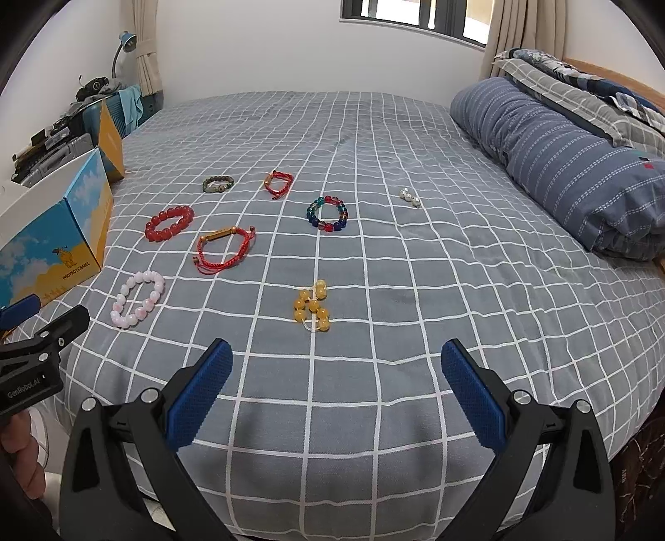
farther from lens, pixel (498, 316) or pixel (464, 232): Pixel (464, 232).
pixel (239, 193) z distance from camera: 0.36 m.
deeper of pixel (281, 204) and pixel (436, 127): Pixel (436, 127).
pixel (342, 285) → pixel (323, 196) length: 0.17 m.
3D distance between pixel (464, 232) and pixel (281, 204): 0.25 m.
pixel (342, 285) distance from lens: 0.24 m.
pixel (436, 127) → pixel (239, 193) length: 0.79 m.
